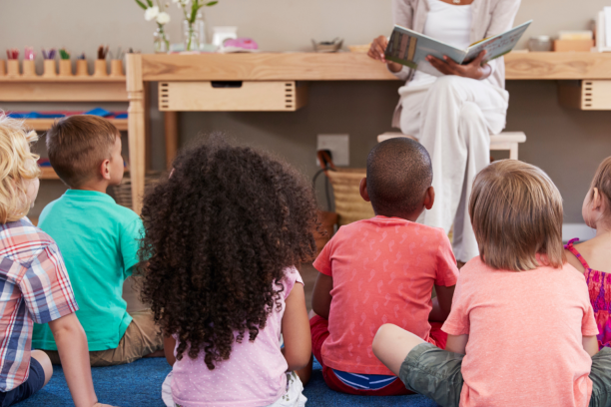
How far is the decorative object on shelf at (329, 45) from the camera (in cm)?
268.6
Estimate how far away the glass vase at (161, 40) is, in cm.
270.1
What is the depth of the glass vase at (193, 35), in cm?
282.0
